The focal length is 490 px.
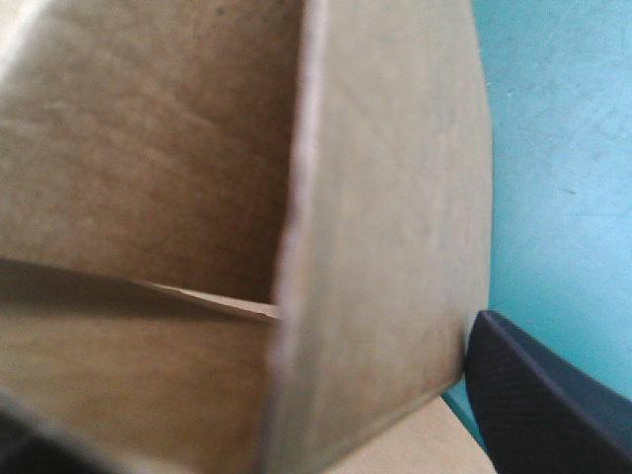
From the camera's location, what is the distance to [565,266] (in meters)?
0.20

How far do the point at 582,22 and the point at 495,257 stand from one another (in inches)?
4.19

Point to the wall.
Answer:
(385,218)

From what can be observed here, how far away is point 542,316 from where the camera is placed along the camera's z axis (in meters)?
0.20

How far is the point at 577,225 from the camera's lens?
0.649ft

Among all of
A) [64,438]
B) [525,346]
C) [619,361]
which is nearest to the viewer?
[64,438]

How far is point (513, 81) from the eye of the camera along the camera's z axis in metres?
0.22

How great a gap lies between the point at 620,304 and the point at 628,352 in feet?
0.06

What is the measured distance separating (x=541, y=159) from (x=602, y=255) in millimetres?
45

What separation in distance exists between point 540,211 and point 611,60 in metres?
0.07

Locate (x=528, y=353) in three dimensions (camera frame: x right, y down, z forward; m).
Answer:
(0.042, 0.027, 0.096)

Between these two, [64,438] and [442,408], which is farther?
[442,408]

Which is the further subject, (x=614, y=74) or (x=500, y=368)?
(x=614, y=74)

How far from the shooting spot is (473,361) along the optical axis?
0.385 ft

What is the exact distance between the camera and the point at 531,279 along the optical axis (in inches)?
7.93

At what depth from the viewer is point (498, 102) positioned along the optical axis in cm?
21.7

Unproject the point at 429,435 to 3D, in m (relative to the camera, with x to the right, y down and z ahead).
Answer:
(0.048, 0.093, 0.207)

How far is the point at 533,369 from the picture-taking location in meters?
0.09
